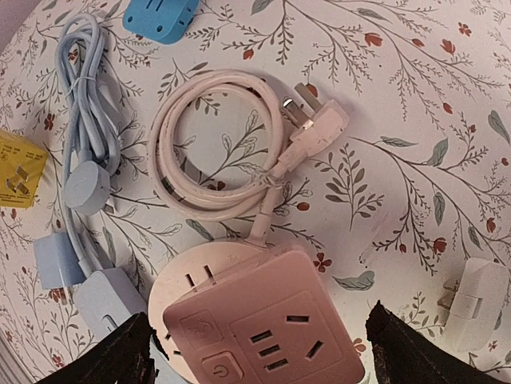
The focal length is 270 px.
Q1. How far away from the fingertips is the blue adapter at column 160, row 20 (centimetres)?
A1. 22.6 cm.

Q2. Distance, please: fingertips to the white adapter at column 259, row 323. Measure in centimetres.
A2. 1.1 cm.

